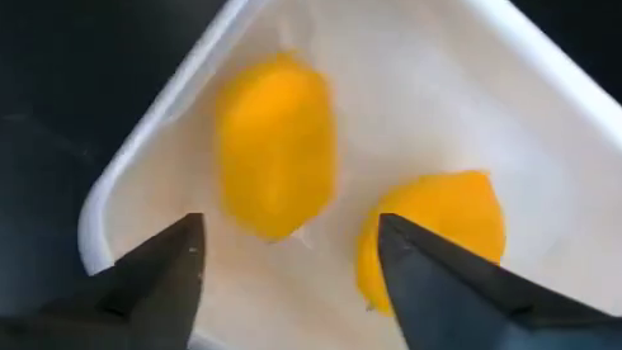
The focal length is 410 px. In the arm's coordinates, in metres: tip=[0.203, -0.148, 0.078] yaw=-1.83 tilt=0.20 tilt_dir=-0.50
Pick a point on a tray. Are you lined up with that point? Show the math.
Tray: pixel (561, 97)
Spot straight below the gripper: (282, 200)
Error right in the picture ≈ 0.136 m
Error up in the picture ≈ 0.036 m
Picture right, in the arm's axes = (cos(yaw), sin(yaw)) = (cos(-1.83), sin(-1.83)) = (-0.256, -0.967)
Picture up, in the arm's axes = (-sin(yaw), cos(yaw)) = (0.967, -0.256)
Move = error right × picture right + error up × picture up = 0.136 × (-0.256, -0.967) + 0.036 × (0.967, -0.256) = (0.000, -0.141) m
Goal = tip + move = (0.203, -0.148) + (0.000, -0.141) = (0.203, -0.289) m
Distance to move = √(0.000² + (-0.141)²) = 0.141 m
Lined up (within 0.02 m)? 0.141 ≥ 0.02, so no
